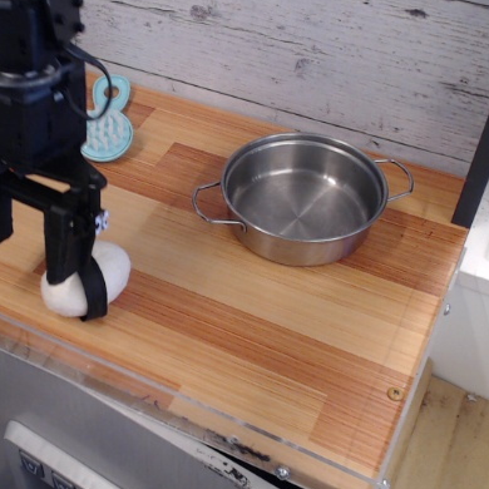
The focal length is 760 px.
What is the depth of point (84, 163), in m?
0.381
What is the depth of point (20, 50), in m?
0.350
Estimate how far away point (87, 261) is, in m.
0.411
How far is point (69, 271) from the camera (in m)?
0.405
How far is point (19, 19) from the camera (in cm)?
34.2
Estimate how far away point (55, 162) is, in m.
0.382
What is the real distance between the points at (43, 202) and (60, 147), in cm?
3.0
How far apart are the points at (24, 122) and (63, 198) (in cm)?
4.2
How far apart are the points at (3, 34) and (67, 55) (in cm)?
4.7
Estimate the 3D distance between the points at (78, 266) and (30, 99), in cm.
9.6
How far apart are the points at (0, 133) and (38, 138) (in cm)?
2.0
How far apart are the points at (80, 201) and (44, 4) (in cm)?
9.4
